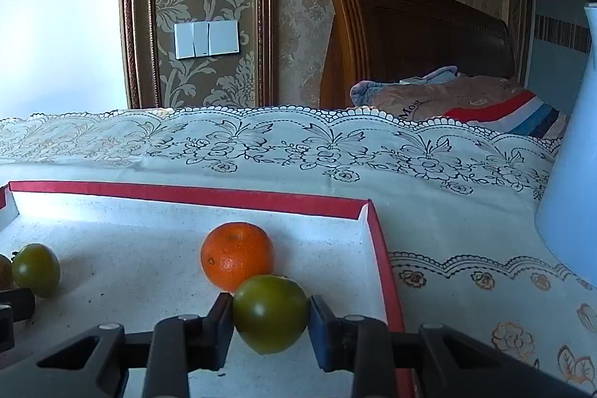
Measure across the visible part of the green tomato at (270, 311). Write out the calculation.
Real span ≈ 3.1 cm
Edge pixels: (270, 275), (270, 353)
Apparent span = 353 − 275 = 78 px
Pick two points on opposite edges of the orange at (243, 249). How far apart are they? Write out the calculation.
Real span ≈ 4.2 cm
Edge pixels: (203, 270), (268, 237)
Apparent span = √((268 − 203)² + (270 − 237)²) = 73 px
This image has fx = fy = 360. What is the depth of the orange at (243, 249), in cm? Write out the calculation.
Distance = focal length × real span ÷ apparent span = 360 × 4.2 ÷ 73 = 20.7 cm
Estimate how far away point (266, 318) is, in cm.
12.7
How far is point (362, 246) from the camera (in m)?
0.246
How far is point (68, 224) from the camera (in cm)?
27.0
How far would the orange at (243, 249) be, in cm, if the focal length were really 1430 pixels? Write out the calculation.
Distance = focal length × real span ÷ apparent span = 1430 × 4.2 ÷ 73 = 82.3 cm
